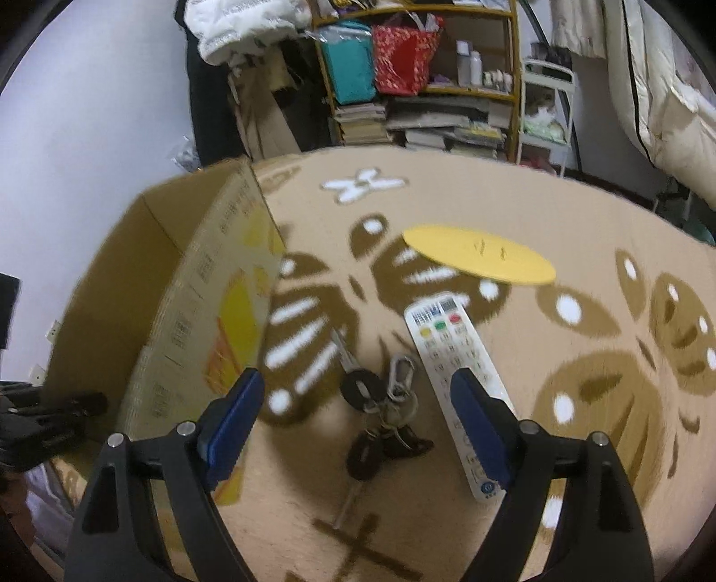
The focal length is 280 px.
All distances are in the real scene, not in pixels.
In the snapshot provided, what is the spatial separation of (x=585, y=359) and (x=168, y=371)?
268mm

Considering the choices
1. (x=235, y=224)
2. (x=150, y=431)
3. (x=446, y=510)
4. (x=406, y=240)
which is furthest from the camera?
(x=406, y=240)

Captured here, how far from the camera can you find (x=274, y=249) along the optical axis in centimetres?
24.4

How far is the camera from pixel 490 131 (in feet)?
2.597

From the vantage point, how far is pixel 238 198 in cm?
17.8

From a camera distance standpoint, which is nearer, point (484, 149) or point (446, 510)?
point (446, 510)

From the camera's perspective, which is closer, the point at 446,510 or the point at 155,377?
the point at 155,377

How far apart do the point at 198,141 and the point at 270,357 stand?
1.013 metres

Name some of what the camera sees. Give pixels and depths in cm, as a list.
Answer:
- cluttered shelf [425,81]: 68.2 cm
- brown patterned blanket [582,358]: 15.4 cm
- yellow disc [479,255]: 21.7 cm
- white remote [445,344]: 17.7 cm

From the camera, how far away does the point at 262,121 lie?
84.8 cm

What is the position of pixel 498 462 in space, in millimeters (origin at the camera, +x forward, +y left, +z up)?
(62, -41, -48)

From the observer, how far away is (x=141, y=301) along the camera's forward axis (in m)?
0.215

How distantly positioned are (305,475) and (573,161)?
56.63 inches

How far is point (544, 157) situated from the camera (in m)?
0.863

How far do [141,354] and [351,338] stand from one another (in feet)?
0.704

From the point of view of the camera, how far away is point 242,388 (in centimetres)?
9.1

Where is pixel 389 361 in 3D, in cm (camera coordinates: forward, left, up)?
(18.9, -2.2, -4.5)

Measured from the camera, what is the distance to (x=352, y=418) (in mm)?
168
